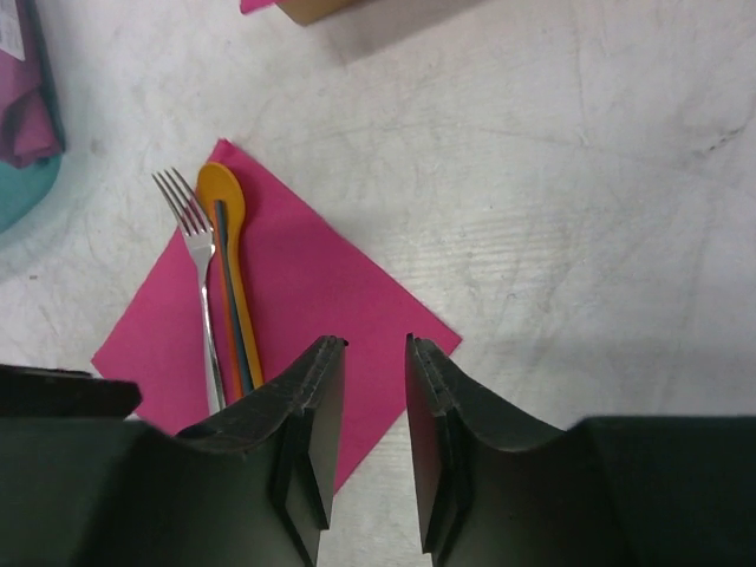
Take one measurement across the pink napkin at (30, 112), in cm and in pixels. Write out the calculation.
True size ≈ 11.1 cm
Opposite edges: (30, 27), (30, 163)
Apparent size = 163 - 27 = 136 px
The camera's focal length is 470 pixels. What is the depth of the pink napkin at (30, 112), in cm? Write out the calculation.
Depth = focal length · true size / apparent size = 470 · 11.1 / 136 = 38.4 cm
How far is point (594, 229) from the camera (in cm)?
21.8
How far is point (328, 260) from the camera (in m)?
0.27
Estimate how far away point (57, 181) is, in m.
0.38
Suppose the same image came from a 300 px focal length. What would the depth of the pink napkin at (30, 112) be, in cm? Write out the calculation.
Depth = focal length · true size / apparent size = 300 · 11.1 / 136 = 24.5 cm
